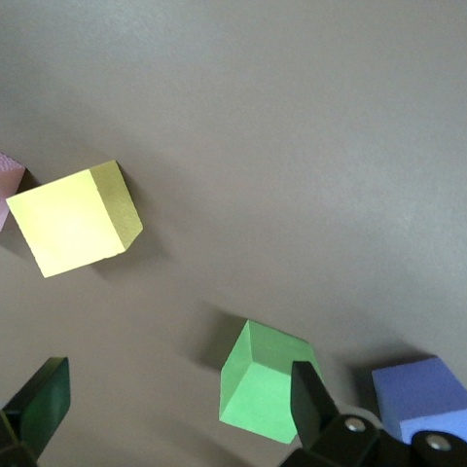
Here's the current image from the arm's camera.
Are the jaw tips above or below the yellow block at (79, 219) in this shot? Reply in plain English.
The jaw tips appear below the yellow block at (79, 219) in the shot.
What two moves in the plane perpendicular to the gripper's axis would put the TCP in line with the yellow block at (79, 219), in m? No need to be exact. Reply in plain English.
The alignment correction needed for the yellow block at (79, 219) in the gripper's frame is 0.07 metres left and 0.07 metres up.
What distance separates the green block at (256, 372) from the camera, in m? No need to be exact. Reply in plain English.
Maybe 0.28 metres.
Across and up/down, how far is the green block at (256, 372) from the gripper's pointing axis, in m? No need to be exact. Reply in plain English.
Aligning the claw with the green block at (256, 372) in the tool frame takes 0.05 metres right and 0.05 metres down.
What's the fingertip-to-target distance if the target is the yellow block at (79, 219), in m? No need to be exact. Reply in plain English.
Around 0.13 metres to the yellow block at (79, 219).
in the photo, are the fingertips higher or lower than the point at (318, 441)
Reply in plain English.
The fingertips are higher in the photo.
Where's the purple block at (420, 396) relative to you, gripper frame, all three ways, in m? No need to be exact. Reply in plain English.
Move 0.18 metres right, 0.07 metres down and 0.12 metres forward.
